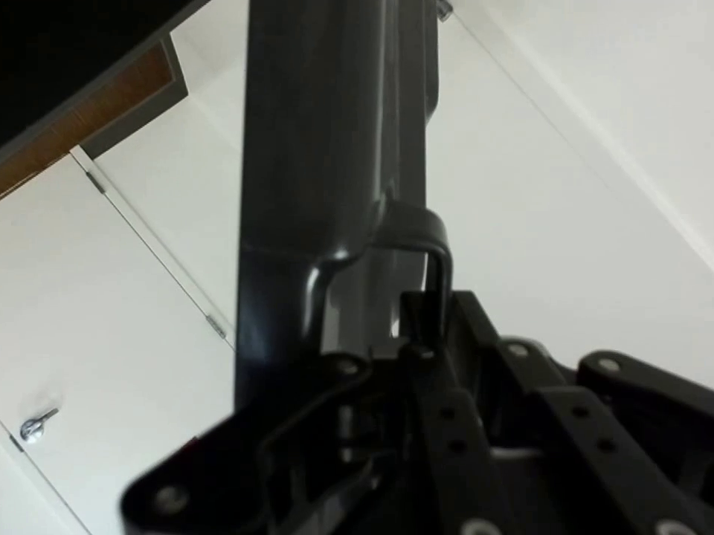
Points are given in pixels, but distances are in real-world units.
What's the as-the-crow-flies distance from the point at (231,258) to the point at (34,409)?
About 97.4 cm, straight-line.

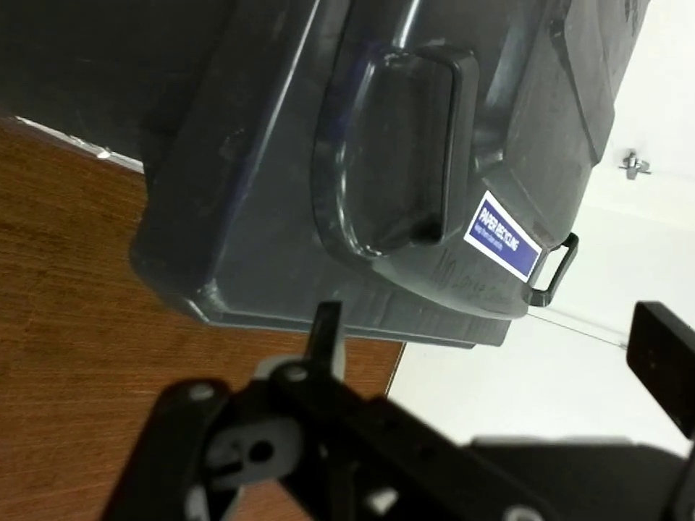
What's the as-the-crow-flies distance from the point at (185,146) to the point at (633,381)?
About 229.6 cm, straight-line.

